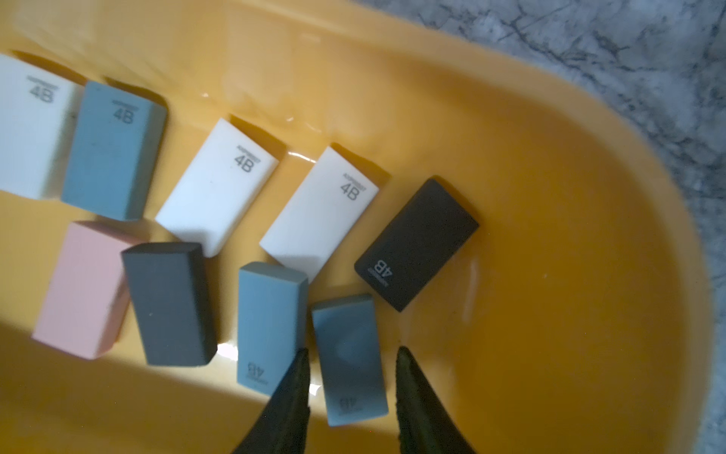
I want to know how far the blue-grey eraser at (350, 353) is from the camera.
9.7 cm, roughly.
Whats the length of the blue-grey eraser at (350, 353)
close to 4.5 cm
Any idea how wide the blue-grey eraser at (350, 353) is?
2.3 cm, roughly.
